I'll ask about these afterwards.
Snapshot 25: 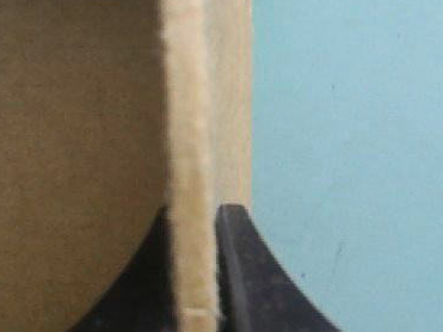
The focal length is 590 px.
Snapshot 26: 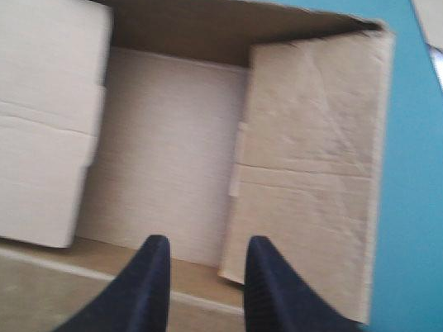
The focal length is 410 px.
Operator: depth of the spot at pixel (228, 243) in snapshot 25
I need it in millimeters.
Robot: 103 millimeters
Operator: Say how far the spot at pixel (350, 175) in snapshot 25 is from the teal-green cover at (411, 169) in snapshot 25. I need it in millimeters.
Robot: 55 millimeters
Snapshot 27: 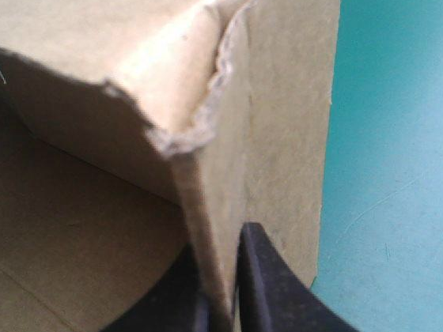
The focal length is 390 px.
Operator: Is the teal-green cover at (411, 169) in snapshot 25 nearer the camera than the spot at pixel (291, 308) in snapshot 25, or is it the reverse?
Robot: the spot at pixel (291, 308) in snapshot 25
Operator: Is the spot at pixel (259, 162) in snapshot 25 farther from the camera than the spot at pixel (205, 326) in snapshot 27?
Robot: yes
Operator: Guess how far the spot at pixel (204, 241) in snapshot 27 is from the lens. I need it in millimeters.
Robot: 86 millimeters
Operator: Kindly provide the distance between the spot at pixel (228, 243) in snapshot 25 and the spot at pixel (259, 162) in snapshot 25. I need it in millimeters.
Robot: 420 millimeters
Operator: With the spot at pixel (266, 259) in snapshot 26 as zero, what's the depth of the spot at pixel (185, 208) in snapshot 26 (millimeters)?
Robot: 256 millimeters
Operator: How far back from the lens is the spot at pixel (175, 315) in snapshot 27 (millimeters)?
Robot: 73 millimeters
